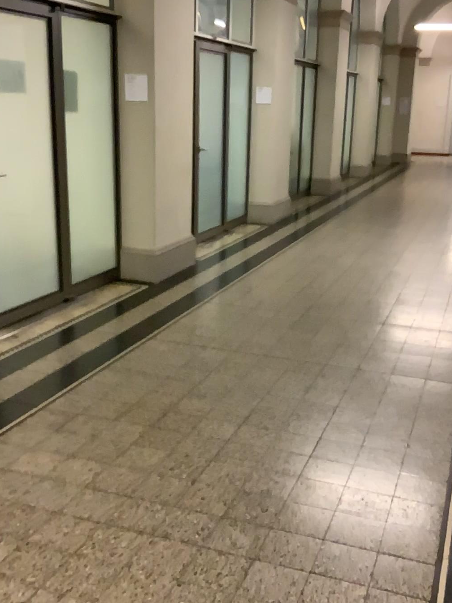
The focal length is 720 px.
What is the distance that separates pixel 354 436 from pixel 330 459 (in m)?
0.28

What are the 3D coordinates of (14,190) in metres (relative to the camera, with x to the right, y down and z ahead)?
(-1.44, -0.75, 4.91)

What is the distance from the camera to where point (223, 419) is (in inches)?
143

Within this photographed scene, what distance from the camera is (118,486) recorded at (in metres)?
2.99

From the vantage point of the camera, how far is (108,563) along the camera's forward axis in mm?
2495

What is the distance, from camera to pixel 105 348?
4540 mm

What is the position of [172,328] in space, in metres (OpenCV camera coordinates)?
(-0.36, 0.18, 4.93)

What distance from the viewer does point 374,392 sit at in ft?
13.1

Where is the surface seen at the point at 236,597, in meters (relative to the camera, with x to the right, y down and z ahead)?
(0.03, 0.95, 2.33)

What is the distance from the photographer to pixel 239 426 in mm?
3566

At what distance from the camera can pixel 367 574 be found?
246 cm

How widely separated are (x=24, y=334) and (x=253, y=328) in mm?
1512

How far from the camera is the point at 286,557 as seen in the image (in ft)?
8.34

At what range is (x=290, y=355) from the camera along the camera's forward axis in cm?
451
